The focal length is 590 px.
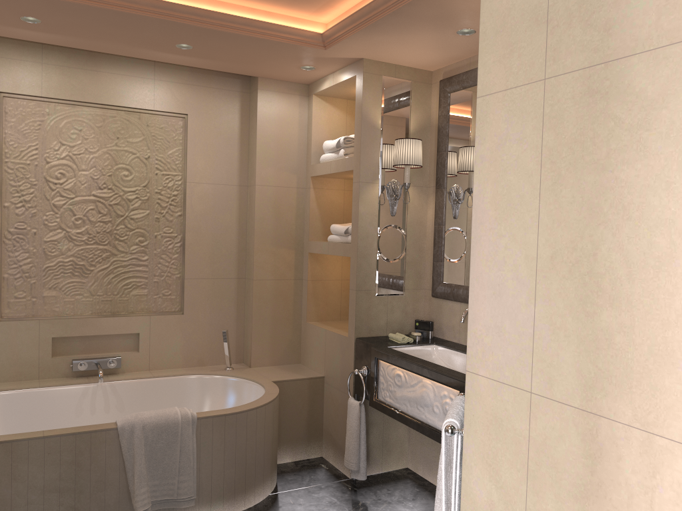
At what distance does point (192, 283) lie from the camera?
3.95 meters

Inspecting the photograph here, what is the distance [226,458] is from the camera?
9.91ft

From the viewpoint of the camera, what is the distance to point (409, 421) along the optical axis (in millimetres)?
2921

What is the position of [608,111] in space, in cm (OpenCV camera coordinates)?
(48, -26, 105)

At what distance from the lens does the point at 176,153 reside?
12.8ft

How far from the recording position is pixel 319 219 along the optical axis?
13.5 feet

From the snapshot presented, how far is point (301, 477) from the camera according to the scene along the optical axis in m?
3.54

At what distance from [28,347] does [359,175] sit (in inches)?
87.1

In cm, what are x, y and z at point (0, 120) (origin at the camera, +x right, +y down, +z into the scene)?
(-196, -78, 340)

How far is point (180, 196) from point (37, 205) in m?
0.85

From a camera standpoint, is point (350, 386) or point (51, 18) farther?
point (350, 386)

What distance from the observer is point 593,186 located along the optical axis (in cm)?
108

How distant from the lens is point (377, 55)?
11.1ft

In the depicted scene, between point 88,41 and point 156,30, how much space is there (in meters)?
0.51

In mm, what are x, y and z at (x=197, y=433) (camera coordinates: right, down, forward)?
(-714, 886, 2937)

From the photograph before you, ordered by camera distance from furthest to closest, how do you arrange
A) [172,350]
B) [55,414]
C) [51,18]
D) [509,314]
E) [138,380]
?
[172,350]
[138,380]
[55,414]
[51,18]
[509,314]

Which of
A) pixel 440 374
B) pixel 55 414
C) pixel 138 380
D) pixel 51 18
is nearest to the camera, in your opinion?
pixel 440 374

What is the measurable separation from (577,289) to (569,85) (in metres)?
0.39

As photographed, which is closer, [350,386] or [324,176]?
[350,386]

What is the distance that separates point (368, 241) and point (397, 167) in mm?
476

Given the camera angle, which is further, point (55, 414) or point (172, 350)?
point (172, 350)

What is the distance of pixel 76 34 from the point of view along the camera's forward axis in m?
3.18

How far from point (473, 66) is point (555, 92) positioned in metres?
2.33
